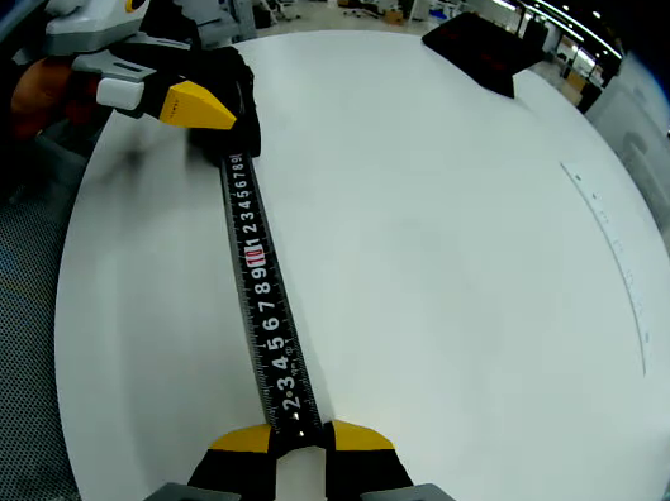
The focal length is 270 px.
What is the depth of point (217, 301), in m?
0.15
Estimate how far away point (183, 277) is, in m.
0.16
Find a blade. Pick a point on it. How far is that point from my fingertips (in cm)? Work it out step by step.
Where the fingertips would meet: pixel (309, 413), depth ≈ 12.5 cm
Blade: pixel (262, 297), depth ≈ 12.5 cm
Ahead = object depth - fingertip depth = 12.5 - 12.5 = 0.0 cm
Right of the fingertips ≈ -2.2 cm
Down from the fingertips ≈ -5.9 cm
Straight-line distance = √(ahead² + right² + down²) = √(0.0² + (-2.2)² + (-5.9)²) = 6.3 cm
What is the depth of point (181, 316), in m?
0.15
